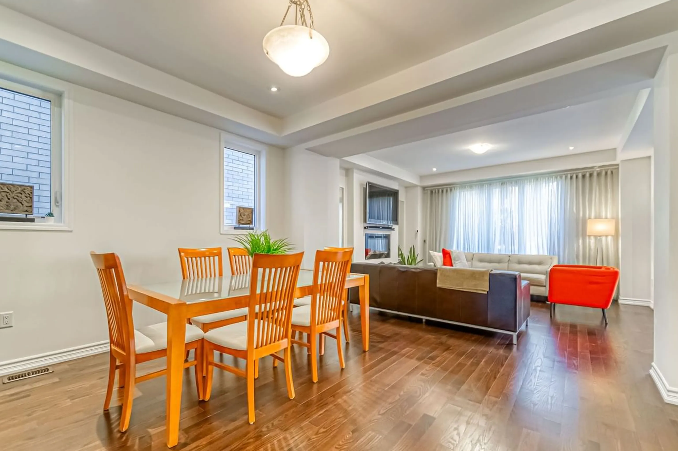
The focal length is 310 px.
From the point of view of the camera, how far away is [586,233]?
624cm

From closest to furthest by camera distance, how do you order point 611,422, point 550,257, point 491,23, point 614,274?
1. point 611,422
2. point 491,23
3. point 614,274
4. point 550,257

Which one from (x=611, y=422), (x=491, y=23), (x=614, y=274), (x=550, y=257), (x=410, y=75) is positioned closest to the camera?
(x=611, y=422)

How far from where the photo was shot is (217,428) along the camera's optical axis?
170 centimetres

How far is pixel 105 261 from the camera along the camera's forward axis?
1652mm

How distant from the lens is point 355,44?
2692 millimetres

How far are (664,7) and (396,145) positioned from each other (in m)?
3.05

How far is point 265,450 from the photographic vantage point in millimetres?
1514

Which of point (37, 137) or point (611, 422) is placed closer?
point (611, 422)

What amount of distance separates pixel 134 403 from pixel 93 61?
270 cm

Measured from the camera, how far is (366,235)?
685cm

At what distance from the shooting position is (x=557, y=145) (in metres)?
5.63

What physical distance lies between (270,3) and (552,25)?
6.54ft

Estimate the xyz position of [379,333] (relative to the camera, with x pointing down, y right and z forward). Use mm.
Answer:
(1238, 451, 3527)

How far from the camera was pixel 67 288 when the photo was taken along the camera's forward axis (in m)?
2.68

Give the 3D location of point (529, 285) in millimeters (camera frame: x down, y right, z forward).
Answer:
(726, 2239, 3761)

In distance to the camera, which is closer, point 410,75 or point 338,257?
point 338,257

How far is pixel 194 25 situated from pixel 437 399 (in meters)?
3.23

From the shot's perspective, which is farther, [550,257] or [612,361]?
[550,257]

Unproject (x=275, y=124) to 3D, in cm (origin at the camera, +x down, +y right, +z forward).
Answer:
(-133, -85, 422)

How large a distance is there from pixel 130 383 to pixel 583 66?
3810 millimetres

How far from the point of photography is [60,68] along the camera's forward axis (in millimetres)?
2537

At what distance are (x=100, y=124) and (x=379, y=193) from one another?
17.1ft
